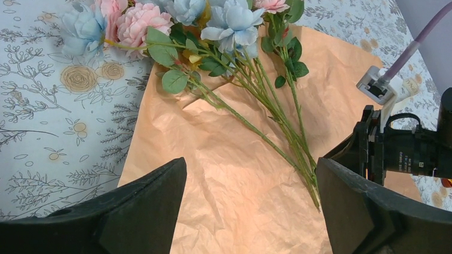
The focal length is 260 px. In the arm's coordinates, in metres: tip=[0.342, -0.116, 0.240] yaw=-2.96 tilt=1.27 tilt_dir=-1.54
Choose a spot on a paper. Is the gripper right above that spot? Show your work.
Paper: at (251, 229)
Going straight down, the gripper lands at: (177, 201)
Offset right in the image ≈ 0.108 m
Offset up in the image ≈ -0.035 m
Image right, in the arm's axes = (cos(yaw), sin(yaw)) = (cos(-2.96), sin(-2.96)) = (-0.984, -0.181)
Image up, in the arm's axes = (-sin(yaw), cos(yaw)) = (0.181, -0.984)
Move = offset right · image right + offset up · image up = 0.108 · (-0.984, -0.181) + (-0.035) · (0.181, -0.984) = (-0.113, 0.015) m
Target = tip + move = (0.342, -0.116) + (-0.113, 0.015) = (0.229, -0.101) m
Distance to move = √((-0.113)² + 0.015²) = 0.114 m
Lined up (within 0.02 m)? 0.114 ≥ 0.02, so no
